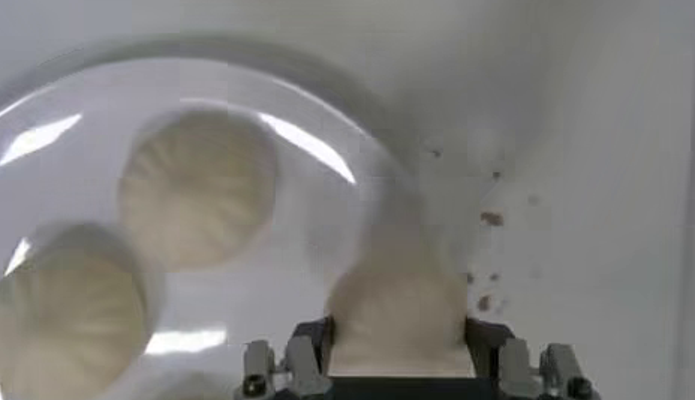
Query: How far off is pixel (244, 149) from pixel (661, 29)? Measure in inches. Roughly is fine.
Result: About 14 inches.
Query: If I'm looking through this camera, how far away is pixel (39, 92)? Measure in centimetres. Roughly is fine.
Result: I'd estimate 30 centimetres.
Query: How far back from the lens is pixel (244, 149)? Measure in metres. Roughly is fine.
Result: 0.32 metres.
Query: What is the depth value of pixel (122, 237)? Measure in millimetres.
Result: It's roughly 322 millimetres from the lens.
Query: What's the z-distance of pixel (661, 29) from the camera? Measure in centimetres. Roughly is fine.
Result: It's about 38 centimetres away.
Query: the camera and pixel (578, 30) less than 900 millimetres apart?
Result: Yes.
